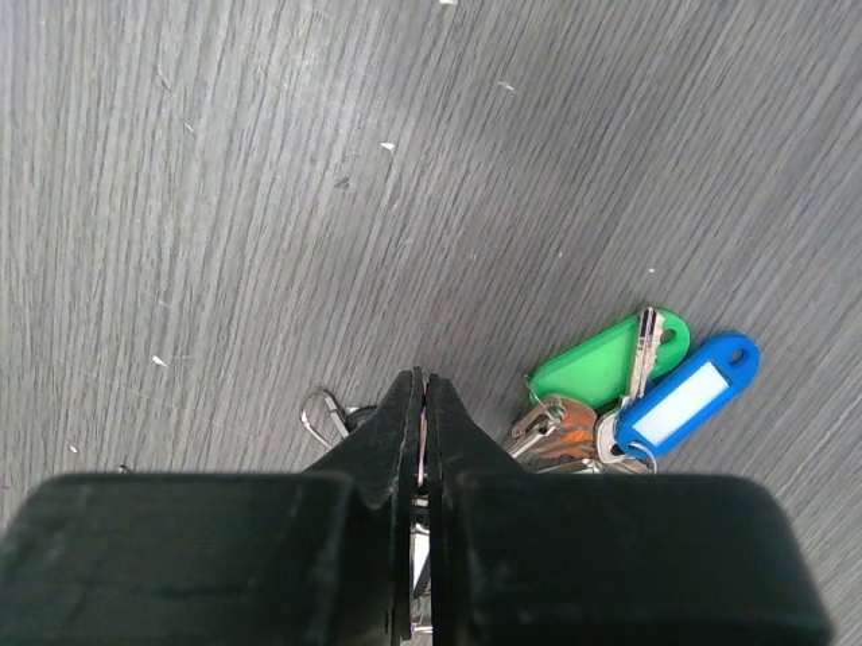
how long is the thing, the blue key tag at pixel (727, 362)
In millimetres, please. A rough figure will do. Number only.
48

